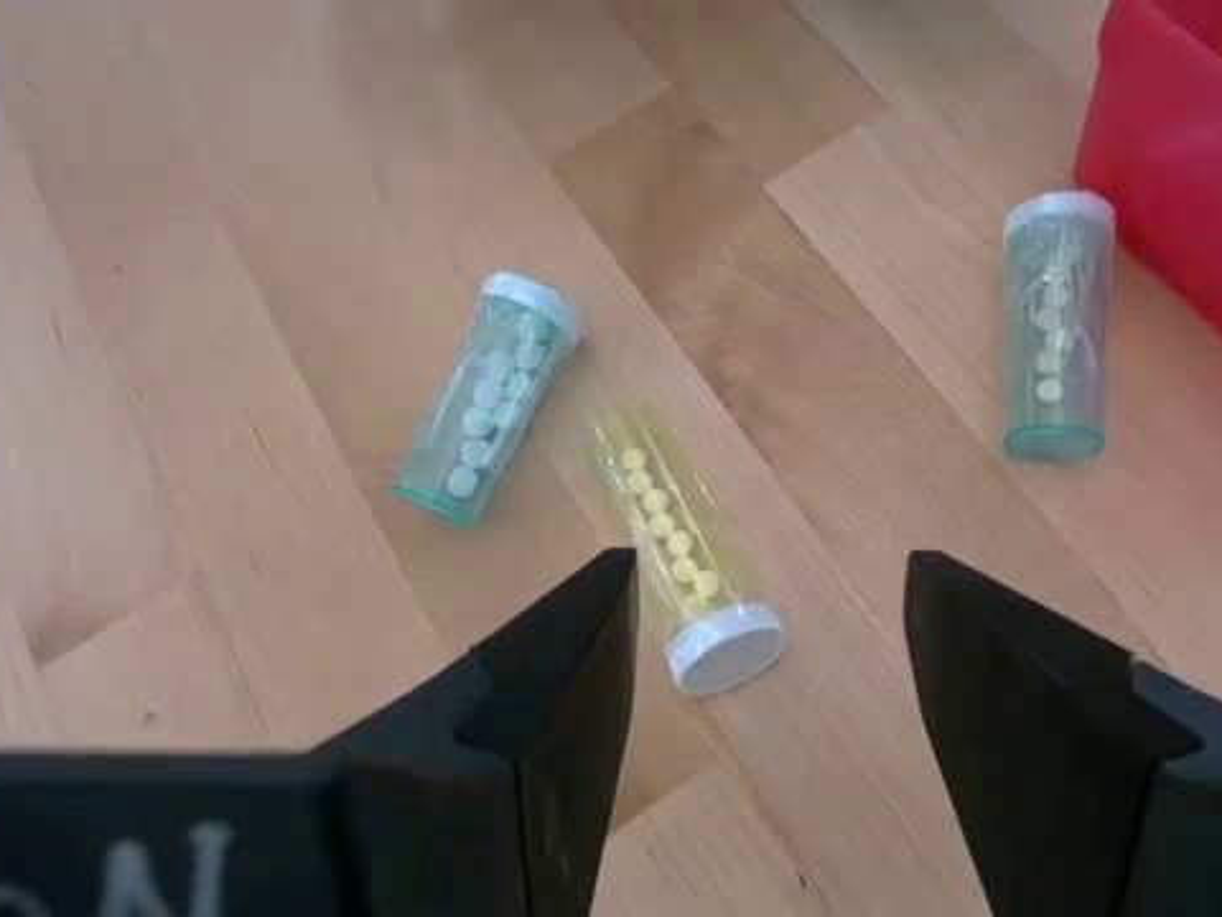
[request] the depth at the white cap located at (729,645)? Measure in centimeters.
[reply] 18.4 centimeters, roughly.
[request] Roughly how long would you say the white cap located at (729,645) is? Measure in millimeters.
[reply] Roughly 27 millimeters at its longest.
